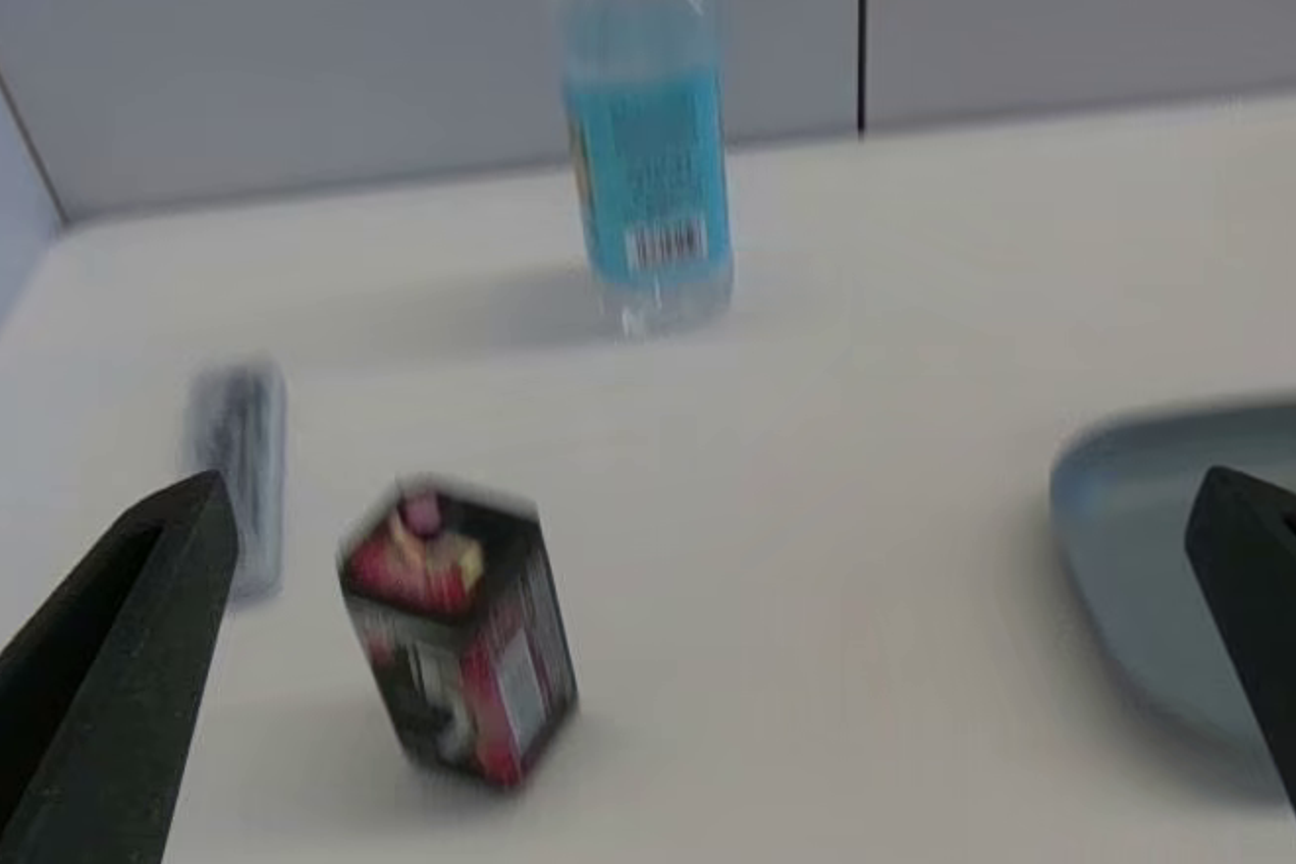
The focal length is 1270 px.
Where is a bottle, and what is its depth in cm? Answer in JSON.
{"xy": [637, 26], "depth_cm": 42.9}
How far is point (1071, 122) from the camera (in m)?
0.60
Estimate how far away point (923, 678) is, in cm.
38.1
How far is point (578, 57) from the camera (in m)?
0.44
